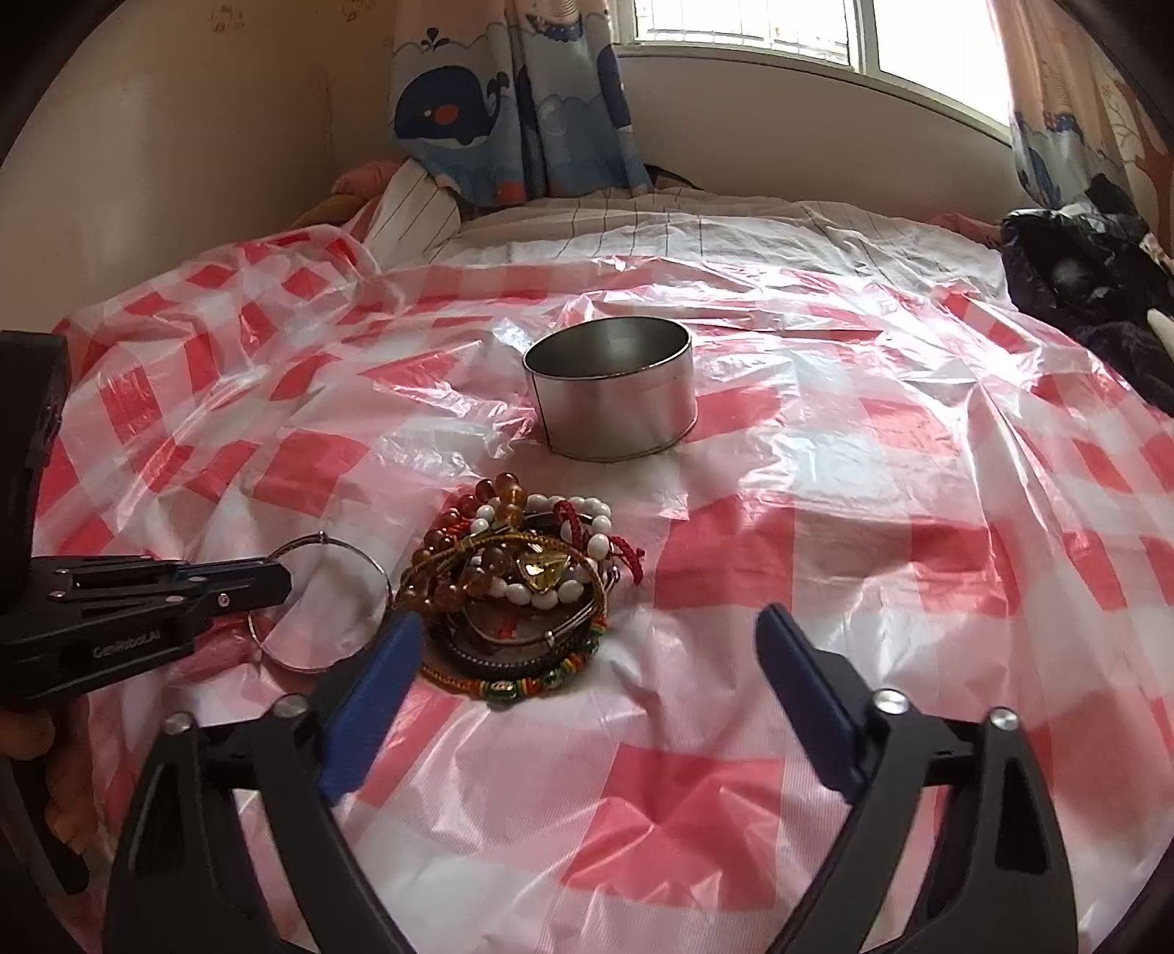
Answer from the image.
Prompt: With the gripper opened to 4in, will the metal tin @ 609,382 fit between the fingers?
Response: Yes

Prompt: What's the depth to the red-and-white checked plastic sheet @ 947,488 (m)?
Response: 0.177m

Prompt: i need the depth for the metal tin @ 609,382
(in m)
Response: 0.218m

